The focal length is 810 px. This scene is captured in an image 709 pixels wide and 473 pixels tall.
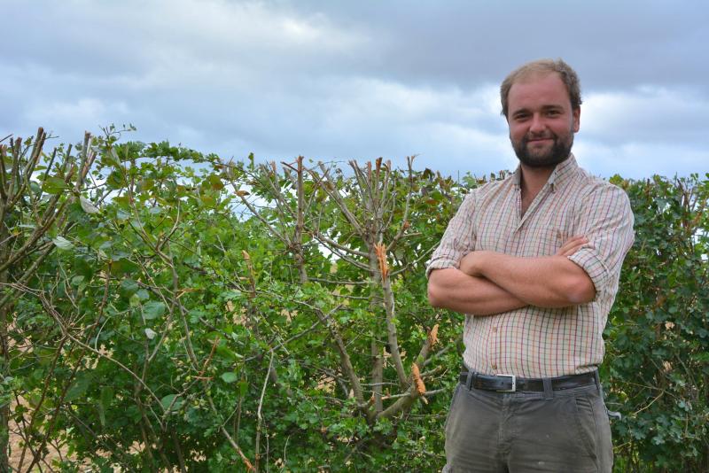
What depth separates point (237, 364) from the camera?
4020 mm

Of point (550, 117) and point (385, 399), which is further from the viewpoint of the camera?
point (385, 399)

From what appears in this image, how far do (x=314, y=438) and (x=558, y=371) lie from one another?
5.54 feet

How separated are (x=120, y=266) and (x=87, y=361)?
3.33ft

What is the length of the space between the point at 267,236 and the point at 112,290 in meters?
1.01

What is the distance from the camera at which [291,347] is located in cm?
430

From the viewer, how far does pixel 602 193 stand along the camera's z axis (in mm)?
3195

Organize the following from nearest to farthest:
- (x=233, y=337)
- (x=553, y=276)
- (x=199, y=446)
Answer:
(x=553, y=276)
(x=233, y=337)
(x=199, y=446)

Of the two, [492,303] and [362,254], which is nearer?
[492,303]

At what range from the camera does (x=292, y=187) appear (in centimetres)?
538

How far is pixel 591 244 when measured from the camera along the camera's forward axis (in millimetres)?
3031

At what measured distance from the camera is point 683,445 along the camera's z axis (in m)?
5.05

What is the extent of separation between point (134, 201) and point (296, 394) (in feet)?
4.20

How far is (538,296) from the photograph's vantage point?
3.01 metres

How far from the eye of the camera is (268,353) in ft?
13.5

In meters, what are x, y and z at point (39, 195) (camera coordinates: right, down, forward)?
(-1.77, -0.23, 4.57)

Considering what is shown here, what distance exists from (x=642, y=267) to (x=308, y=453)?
241 centimetres

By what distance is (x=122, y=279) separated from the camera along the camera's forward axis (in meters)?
4.11

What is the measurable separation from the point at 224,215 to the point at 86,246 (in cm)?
117

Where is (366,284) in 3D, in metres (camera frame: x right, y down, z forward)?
(0.07, 0.29, 4.84)

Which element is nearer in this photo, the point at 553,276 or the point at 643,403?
the point at 553,276

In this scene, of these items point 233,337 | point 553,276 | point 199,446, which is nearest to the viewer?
point 553,276

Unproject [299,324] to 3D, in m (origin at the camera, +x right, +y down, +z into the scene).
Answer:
(-0.30, 0.47, 4.34)
